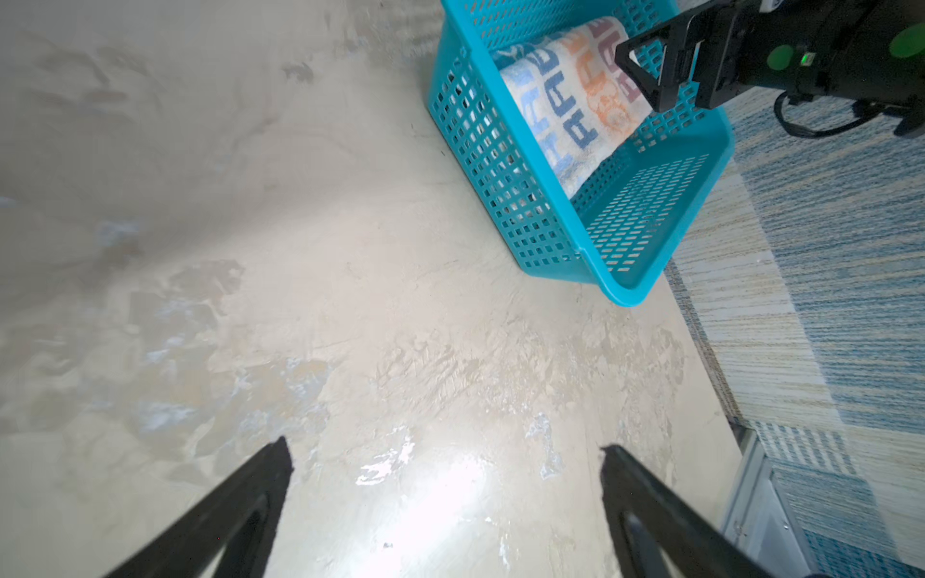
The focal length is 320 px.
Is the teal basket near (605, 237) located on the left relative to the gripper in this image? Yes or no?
No

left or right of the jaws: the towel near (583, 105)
Right

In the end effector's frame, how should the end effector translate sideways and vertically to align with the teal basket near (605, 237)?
17.0 centimetres to the right / 2.6 centimetres down

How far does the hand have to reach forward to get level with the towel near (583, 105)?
About 33.3 centimetres

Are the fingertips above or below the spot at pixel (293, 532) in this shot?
Above

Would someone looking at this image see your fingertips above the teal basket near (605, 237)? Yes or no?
No

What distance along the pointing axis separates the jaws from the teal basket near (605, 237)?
About 25.3 centimetres

